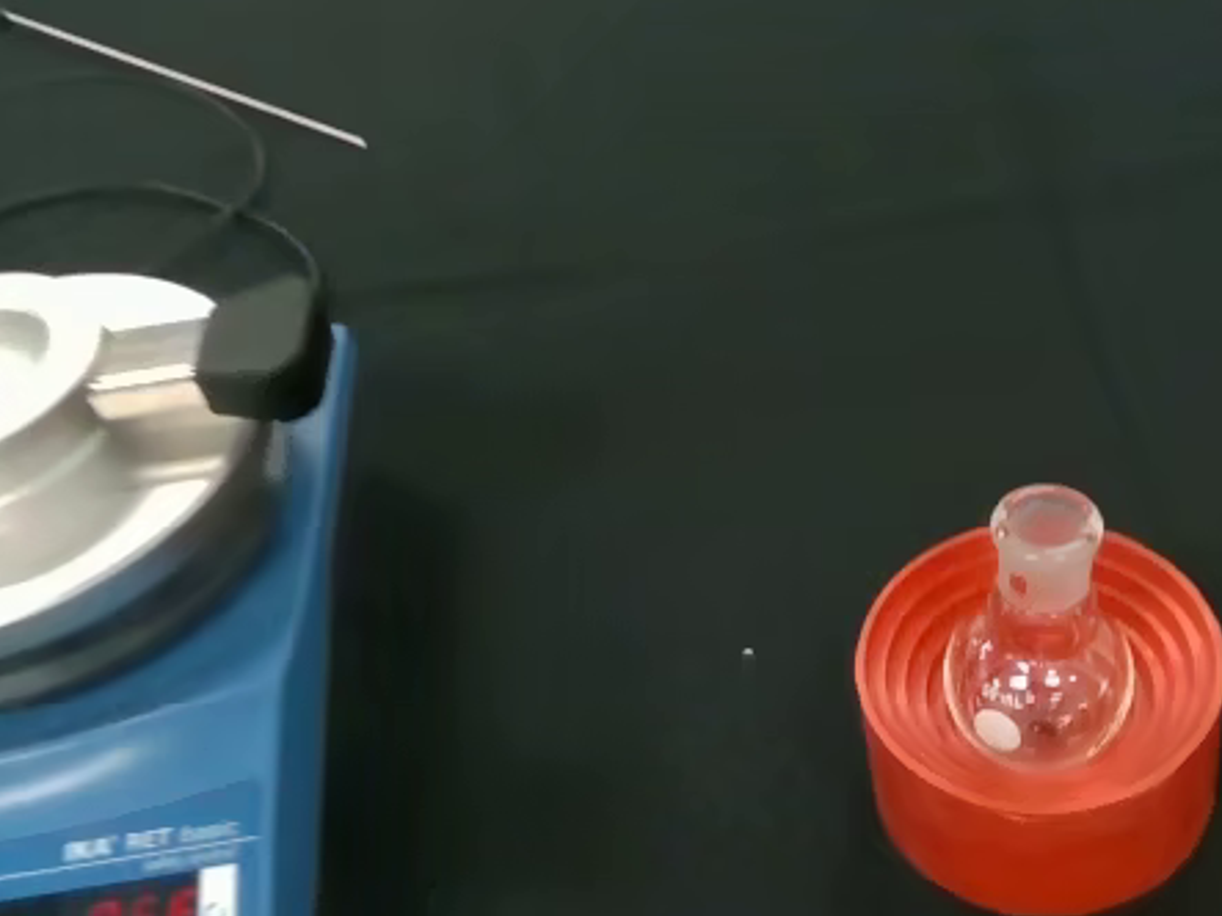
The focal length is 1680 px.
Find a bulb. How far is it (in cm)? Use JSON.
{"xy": [1038, 669], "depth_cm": 42.1}
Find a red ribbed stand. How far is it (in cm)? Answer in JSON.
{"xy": [1077, 840], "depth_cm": 40.9}
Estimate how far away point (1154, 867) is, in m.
0.43
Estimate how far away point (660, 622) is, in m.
0.52
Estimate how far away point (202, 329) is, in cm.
45.4
